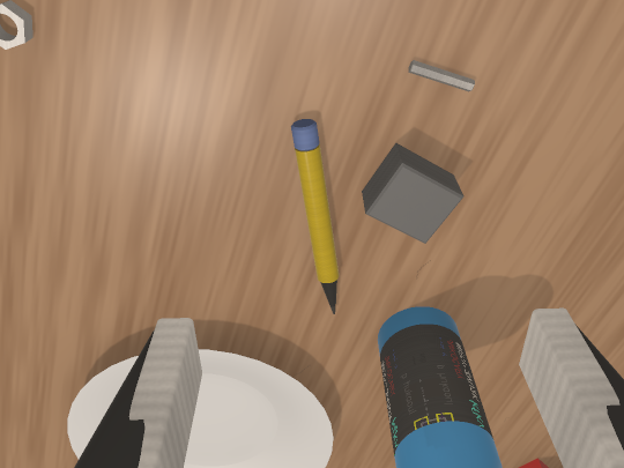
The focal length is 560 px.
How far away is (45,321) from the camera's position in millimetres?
331

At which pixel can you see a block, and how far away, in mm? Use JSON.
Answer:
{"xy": [410, 194], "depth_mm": 257}

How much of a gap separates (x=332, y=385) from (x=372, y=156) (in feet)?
0.54

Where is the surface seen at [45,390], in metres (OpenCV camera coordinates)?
(-0.170, 0.099, 0.362)

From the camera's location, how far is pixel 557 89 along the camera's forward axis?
10.04 inches

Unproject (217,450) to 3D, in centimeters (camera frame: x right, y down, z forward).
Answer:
(-6.5, 15.0, 39.2)

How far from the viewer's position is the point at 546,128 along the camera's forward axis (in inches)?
10.46

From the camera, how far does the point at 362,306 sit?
0.33m

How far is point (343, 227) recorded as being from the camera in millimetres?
296

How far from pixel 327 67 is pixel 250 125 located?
0.04m

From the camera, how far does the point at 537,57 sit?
0.810 ft

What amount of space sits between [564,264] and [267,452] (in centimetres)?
23.4

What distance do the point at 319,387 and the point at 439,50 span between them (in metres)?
0.22

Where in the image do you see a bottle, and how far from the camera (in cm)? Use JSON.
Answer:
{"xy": [436, 414], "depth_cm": 26.3}

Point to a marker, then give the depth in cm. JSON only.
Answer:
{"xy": [317, 205], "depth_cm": 27.4}

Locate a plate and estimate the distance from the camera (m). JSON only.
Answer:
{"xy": [232, 432], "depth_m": 0.381}

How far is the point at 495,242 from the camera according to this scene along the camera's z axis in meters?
0.30

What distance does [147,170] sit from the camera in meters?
0.28
